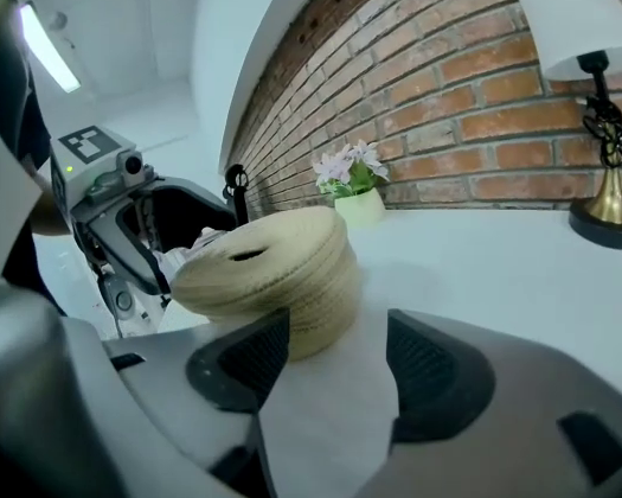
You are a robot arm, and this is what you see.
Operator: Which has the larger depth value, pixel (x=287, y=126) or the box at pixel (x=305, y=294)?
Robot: pixel (x=287, y=126)
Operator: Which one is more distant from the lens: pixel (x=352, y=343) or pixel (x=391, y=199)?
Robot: pixel (x=391, y=199)
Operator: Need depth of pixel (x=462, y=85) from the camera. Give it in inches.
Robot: about 6.7 inches
